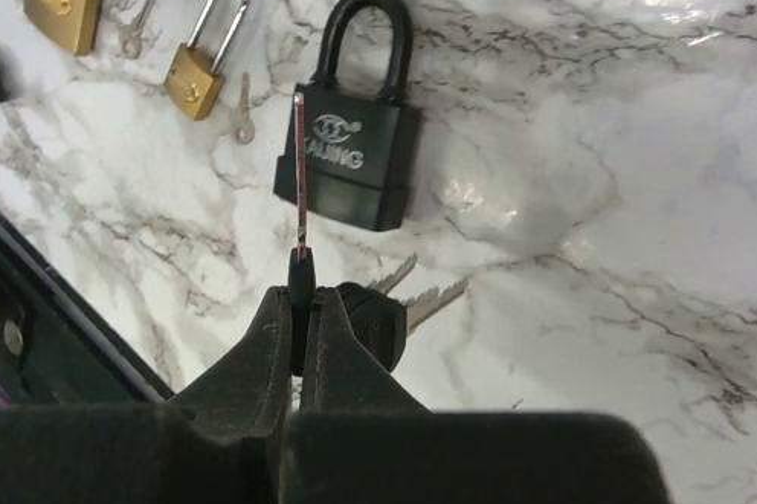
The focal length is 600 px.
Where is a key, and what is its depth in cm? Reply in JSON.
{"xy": [130, 37], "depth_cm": 33.6}
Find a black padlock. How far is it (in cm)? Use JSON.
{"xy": [360, 139], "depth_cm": 22.1}
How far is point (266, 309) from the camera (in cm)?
12.9
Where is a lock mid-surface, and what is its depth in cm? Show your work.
Pixel: (194, 89)
Opposite edges: (181, 109), (205, 55)
Span in pixels = √((205 − 181)² + (109 − 55)²) = 59 px
Physical span ≈ 3.0 cm
Depth = focal length × physical span ÷ span in pixels = 600 × 3.0 ÷ 59 = 30.5 cm
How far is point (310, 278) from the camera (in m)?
0.139
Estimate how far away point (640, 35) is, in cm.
18.2
